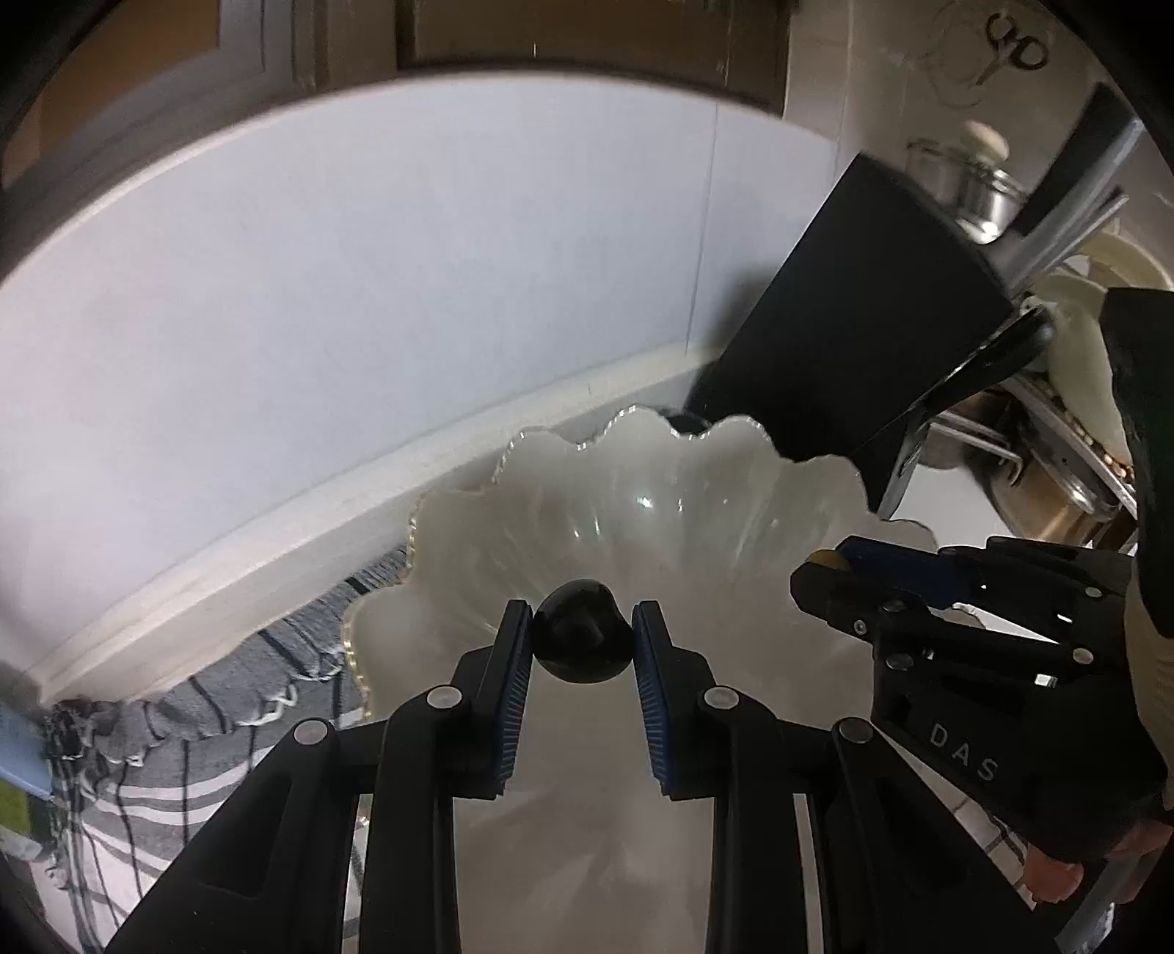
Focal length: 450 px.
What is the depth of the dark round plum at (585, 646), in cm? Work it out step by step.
Actual size ≈ 2.9 cm
Edge pixels: (553, 590), (605, 680)
Apparent size = √((605 − 553)² + (680 − 590)²) = 104 px
Distance = focal length × actual size / apparent size = 450 × 2.9 / 104 = 12.5 cm
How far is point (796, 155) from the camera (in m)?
0.255
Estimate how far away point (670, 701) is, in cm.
8.0
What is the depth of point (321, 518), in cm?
21.9
